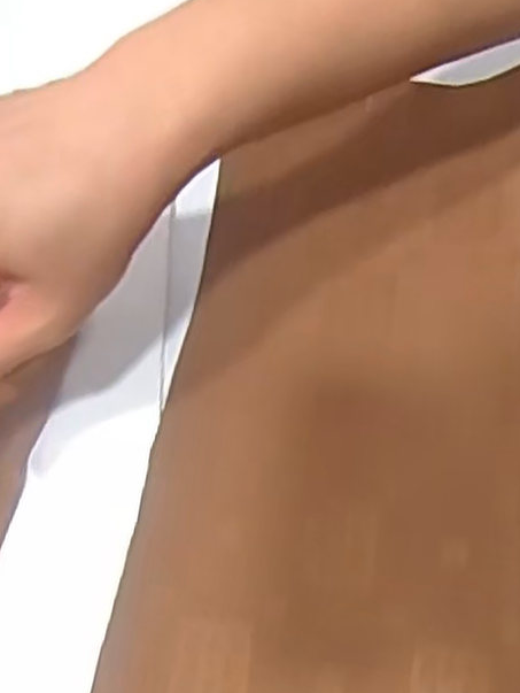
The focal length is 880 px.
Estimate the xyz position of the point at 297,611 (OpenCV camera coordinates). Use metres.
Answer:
(0.015, 0.106, 0.342)

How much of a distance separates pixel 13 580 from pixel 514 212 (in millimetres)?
275

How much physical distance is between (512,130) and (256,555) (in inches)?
9.41

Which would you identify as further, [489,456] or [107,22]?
[107,22]

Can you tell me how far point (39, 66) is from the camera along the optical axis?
0.527 metres

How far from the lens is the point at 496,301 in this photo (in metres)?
0.396

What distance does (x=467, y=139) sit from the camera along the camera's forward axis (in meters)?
0.438

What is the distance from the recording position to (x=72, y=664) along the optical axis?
1.075ft

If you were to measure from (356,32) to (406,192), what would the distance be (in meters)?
0.132

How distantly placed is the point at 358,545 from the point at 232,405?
0.081 meters

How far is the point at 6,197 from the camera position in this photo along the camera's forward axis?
26.8 cm

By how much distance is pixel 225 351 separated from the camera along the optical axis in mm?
392

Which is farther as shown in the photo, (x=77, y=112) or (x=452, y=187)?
(x=452, y=187)

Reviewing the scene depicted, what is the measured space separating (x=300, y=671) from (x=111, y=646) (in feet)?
0.241

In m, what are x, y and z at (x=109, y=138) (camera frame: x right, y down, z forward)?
(-0.047, -0.064, 0.278)

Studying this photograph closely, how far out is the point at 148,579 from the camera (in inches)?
13.56

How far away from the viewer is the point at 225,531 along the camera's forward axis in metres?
0.357

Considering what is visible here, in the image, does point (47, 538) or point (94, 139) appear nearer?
point (94, 139)

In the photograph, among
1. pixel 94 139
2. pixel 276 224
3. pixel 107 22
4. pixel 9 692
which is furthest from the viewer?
pixel 107 22

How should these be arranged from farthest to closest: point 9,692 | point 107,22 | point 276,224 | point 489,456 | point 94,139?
point 107,22
point 276,224
point 489,456
point 9,692
point 94,139

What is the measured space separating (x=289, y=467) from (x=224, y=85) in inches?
6.27

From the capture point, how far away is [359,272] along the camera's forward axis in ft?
1.340

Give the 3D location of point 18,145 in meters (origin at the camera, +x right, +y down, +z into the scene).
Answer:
(-0.075, -0.062, 0.277)
